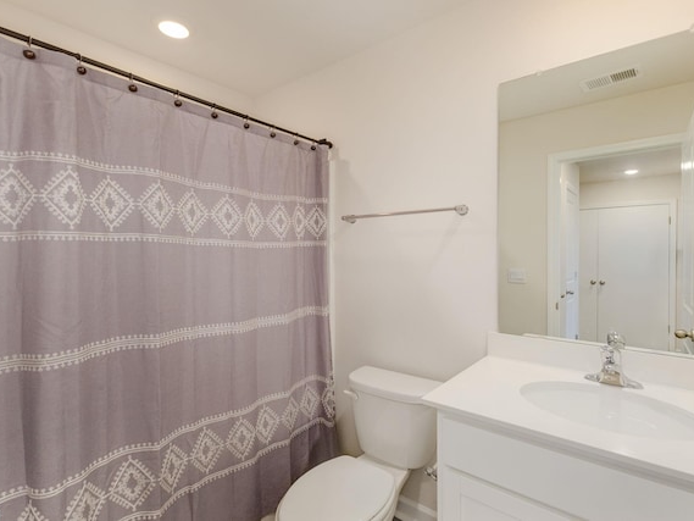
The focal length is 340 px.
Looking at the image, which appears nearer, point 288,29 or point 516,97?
point 516,97

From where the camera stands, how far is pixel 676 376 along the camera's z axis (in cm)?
104

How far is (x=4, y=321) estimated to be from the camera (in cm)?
96

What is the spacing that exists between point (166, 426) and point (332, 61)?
1.92 meters

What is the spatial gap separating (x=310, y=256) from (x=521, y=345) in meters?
1.09

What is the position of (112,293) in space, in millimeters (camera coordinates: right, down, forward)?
(-788, 111, 1165)

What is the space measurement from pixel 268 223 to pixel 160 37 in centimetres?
108

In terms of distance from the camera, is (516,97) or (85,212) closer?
(85,212)

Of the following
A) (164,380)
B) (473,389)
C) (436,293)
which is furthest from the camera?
(436,293)

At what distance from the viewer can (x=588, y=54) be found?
1185 mm

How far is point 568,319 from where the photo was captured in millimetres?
1270

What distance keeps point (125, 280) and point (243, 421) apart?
2.56 feet

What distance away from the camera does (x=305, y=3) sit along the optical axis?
1446 millimetres

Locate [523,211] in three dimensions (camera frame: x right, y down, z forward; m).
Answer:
(0.72, -0.20, 1.37)

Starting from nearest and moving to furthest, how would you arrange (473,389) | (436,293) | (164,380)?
(473,389), (164,380), (436,293)

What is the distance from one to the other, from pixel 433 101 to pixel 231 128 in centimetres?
91

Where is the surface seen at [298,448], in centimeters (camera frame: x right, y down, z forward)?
(-25, 96, 174)

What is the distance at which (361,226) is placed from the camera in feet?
5.98

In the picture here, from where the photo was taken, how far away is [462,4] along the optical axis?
1.45 meters

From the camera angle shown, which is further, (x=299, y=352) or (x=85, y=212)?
(x=299, y=352)

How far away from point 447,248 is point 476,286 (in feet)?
0.69

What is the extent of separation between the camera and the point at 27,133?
1.01 meters

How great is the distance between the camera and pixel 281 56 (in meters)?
1.86
